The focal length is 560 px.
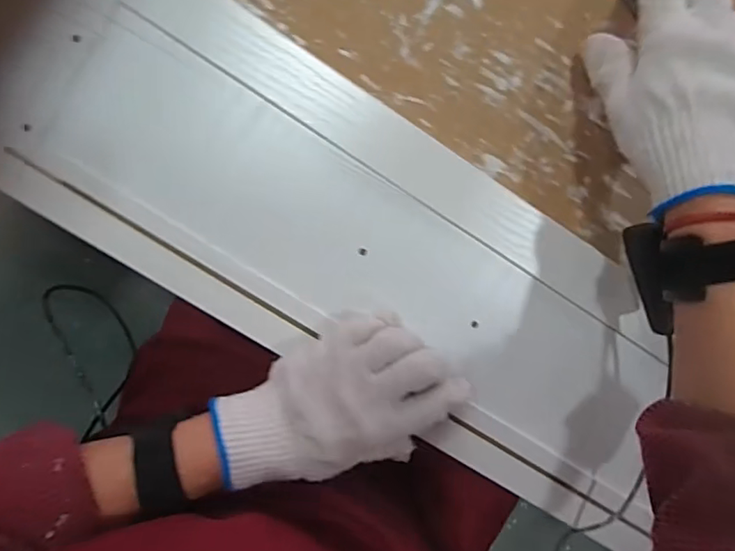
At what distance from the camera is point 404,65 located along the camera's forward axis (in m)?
0.379

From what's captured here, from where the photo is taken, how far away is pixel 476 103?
385 millimetres

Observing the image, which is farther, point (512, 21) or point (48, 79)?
point (512, 21)

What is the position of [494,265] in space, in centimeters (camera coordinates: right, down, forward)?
(8.8, -0.6, 38.8)

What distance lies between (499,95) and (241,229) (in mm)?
197

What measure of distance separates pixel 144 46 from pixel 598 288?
34.0 centimetres

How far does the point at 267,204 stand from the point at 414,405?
163 millimetres

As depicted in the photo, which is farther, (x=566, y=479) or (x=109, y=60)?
(x=566, y=479)

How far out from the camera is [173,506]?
0.321 m

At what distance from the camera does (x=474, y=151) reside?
0.389 meters

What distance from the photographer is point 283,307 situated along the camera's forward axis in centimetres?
37.7

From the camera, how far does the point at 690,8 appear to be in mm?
327

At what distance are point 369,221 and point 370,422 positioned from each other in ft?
0.434

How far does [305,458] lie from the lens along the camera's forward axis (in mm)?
338

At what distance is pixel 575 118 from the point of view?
0.391 meters

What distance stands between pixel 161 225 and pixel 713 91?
1.082 ft

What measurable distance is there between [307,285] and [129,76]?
0.564ft

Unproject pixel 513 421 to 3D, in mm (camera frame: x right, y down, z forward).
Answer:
(106, 107, 404)

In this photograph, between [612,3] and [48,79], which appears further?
[612,3]

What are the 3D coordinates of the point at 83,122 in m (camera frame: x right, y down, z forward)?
(-0.177, -0.095, 0.352)

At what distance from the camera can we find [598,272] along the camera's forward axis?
392 millimetres
